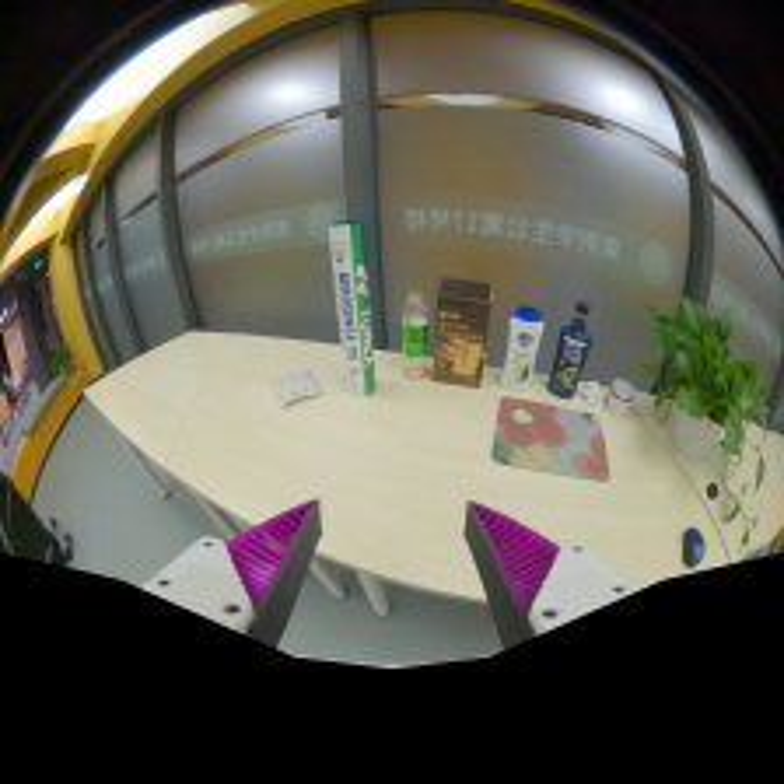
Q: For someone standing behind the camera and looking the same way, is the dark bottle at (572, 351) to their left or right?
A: right
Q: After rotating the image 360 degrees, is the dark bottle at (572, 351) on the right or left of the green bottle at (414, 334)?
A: right
